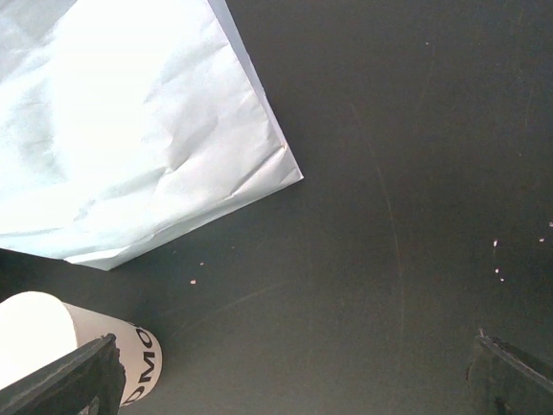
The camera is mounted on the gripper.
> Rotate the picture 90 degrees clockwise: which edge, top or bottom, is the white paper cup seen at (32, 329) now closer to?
Top
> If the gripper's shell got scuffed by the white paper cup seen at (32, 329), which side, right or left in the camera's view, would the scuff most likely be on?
Left
